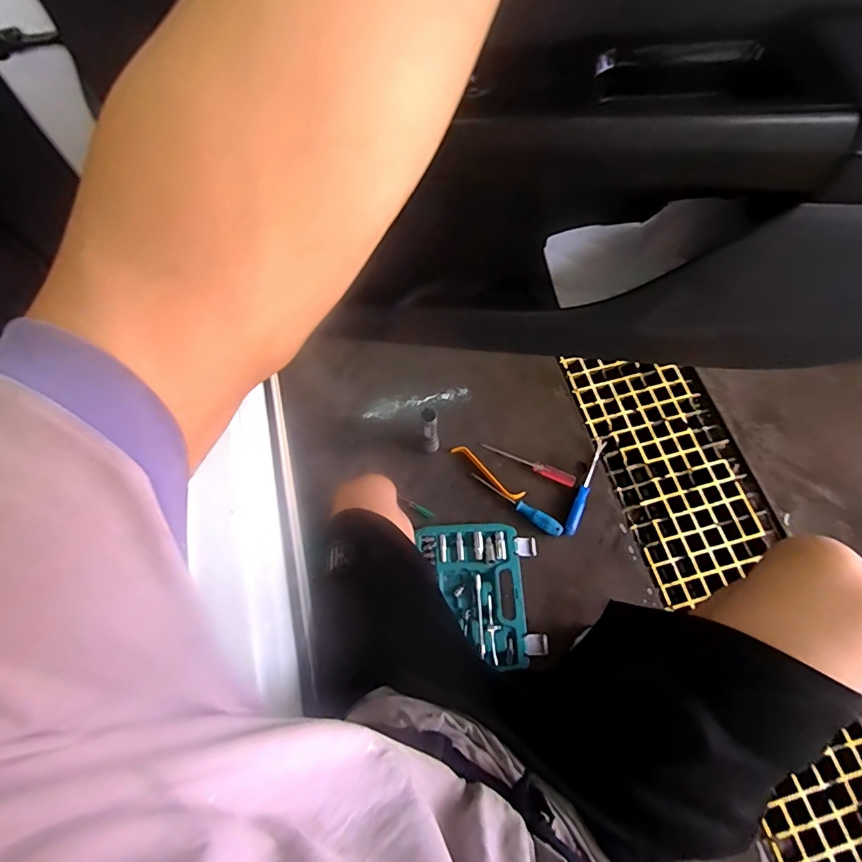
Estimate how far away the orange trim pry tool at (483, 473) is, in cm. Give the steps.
Opposite edges: (454, 447), (521, 499)
True size parallel to the image plane ≈ 17.2 cm
Size in the image = √((521 − 454)² + (499 − 447)²) = 85 px
Focal length ≈ 470 px
Depth = focal length × true size ÷ size in the image = 470 × 17.2 ÷ 85 = 95.1 cm
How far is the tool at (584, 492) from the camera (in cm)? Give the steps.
Opposite edges: (604, 438), (567, 536)
True size parallel to the image plane ≈ 21.0 cm
Size in the image = √((604 − 567)² + (536 − 438)²) = 105 px
Depth = focal length × true size ÷ size in the image = 470 × 21.0 ÷ 105 = 94.0 cm
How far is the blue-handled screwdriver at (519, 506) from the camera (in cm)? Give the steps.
Opposite edges: (472, 475), (561, 534)
True size parallel to the image plane ≈ 21.2 cm
Size in the image = √((561 − 472)² + (534 − 475)²) = 107 px
Depth = focal length × true size ÷ size in the image = 470 × 21.2 ÷ 107 = 93.1 cm
